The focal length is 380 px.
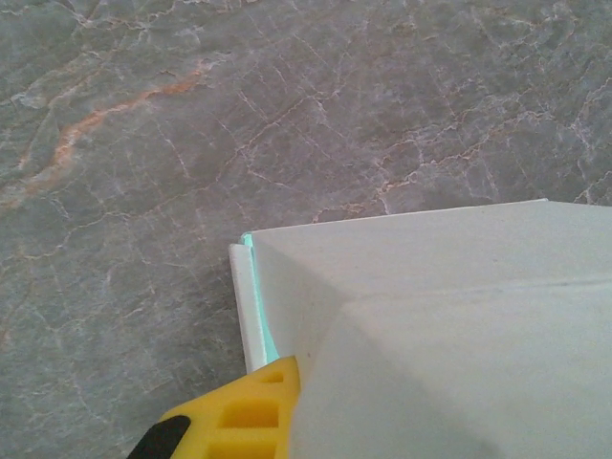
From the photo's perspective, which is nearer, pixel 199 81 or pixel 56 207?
pixel 56 207

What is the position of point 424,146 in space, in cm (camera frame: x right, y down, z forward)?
(7.0, -4.8, 21.4)

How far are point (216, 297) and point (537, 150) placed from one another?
211 millimetres

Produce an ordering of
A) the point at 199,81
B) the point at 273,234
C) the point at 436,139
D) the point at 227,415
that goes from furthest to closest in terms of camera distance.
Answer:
1. the point at 436,139
2. the point at 199,81
3. the point at 273,234
4. the point at 227,415

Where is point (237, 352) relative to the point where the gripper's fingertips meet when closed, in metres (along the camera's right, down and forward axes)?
(-0.031, 0.022, 0.082)

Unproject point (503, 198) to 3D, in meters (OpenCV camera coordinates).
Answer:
(0.119, -0.019, 0.221)

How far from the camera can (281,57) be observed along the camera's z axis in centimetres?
20.4

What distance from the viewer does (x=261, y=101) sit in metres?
0.198

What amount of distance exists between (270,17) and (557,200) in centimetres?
20.2

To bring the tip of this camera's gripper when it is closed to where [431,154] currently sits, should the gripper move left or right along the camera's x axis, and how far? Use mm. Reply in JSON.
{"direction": "right", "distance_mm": 73}

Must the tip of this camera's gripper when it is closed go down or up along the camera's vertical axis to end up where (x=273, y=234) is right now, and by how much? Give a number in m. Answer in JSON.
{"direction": "up", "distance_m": 0.033}

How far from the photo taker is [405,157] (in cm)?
21.1

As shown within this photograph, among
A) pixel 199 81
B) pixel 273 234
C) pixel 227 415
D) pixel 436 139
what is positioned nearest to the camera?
pixel 227 415

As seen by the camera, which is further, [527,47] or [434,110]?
[527,47]

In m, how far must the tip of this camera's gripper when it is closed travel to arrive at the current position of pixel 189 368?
0.096

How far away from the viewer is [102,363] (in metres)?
0.163

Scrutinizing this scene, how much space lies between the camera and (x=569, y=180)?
0.233m

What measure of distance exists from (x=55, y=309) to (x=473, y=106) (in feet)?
0.809

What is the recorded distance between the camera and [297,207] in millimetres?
193

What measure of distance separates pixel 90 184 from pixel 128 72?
60 mm

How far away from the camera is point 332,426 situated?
0.060 metres

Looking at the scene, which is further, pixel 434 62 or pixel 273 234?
pixel 434 62

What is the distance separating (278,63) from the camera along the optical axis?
0.203 meters

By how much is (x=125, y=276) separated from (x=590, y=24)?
336 mm

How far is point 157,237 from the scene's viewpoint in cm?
17.6

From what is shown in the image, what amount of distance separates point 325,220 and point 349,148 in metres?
0.043

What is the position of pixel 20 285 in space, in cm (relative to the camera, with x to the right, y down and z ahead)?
(-12.1, 2.4, 16.1)
